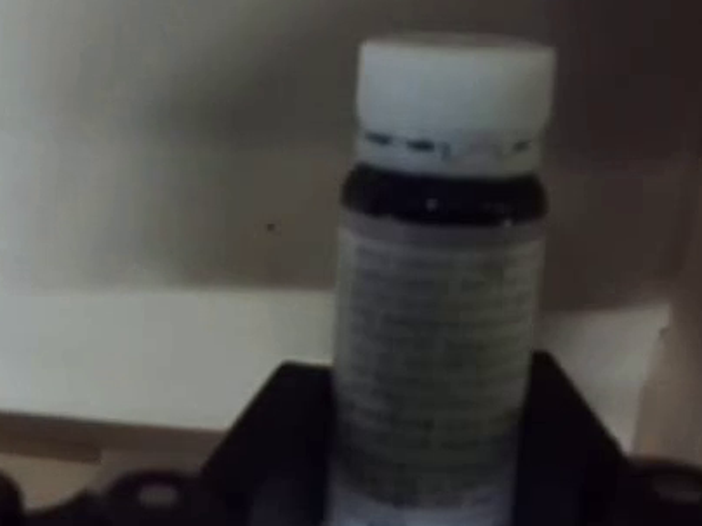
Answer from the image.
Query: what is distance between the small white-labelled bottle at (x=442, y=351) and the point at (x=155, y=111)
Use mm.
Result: 54 millimeters.
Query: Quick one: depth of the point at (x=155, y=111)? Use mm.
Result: 173 millimeters.
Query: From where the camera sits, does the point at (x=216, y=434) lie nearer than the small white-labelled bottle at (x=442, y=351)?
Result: No.
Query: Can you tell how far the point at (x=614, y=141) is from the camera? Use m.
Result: 0.184 meters.
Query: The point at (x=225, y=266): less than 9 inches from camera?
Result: Yes.
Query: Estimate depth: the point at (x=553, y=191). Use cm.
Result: 18.6 centimeters.
